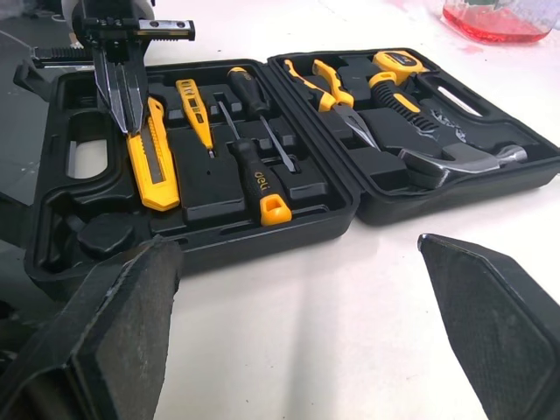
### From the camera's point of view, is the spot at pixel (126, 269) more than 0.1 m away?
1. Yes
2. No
2

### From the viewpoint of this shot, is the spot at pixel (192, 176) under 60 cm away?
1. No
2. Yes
2

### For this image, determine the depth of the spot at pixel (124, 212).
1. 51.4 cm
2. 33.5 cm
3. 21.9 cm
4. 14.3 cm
3

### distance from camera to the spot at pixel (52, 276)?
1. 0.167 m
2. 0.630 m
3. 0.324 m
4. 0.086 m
1

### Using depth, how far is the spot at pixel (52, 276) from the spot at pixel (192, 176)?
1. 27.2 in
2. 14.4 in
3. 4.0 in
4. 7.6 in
3

